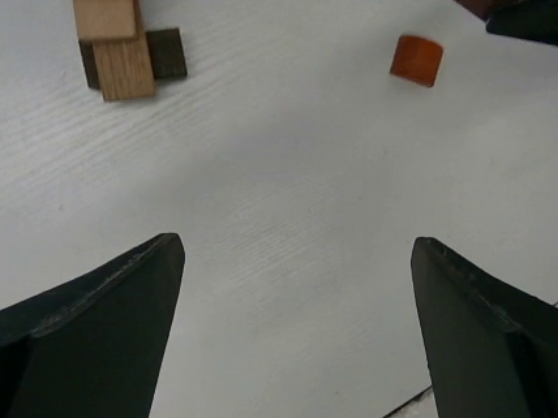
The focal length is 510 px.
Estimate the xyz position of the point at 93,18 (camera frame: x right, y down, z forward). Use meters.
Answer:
(-0.101, -0.104, 0.279)

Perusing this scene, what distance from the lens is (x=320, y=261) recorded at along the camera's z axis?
1.269 ft

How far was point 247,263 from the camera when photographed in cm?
37.7

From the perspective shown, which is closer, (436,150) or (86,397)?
(86,397)

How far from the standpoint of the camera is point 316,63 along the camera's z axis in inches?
14.31

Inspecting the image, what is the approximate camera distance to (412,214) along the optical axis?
15.53 inches

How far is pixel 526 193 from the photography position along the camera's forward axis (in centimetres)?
41.0

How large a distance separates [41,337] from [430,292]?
87 millimetres

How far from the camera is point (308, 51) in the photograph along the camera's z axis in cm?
36.1

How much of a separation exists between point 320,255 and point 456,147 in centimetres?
13.8

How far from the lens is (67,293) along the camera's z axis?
3.99 inches

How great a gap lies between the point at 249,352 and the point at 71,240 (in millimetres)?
150

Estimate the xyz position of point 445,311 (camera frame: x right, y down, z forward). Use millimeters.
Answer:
(37, 23, 112)

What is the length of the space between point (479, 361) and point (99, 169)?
0.308 m

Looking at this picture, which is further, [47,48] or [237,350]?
[237,350]

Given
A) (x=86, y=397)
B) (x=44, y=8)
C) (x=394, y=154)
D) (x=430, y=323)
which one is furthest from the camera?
(x=394, y=154)

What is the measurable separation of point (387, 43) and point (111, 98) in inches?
7.87

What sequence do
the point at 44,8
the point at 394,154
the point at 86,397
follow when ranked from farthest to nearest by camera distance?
the point at 394,154 → the point at 44,8 → the point at 86,397

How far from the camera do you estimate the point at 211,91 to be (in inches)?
13.95

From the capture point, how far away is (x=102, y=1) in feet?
0.910

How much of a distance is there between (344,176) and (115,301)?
28.9 centimetres

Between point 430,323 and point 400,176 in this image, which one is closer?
point 430,323

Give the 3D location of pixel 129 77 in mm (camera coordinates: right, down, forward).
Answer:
(-87, -77, 301)
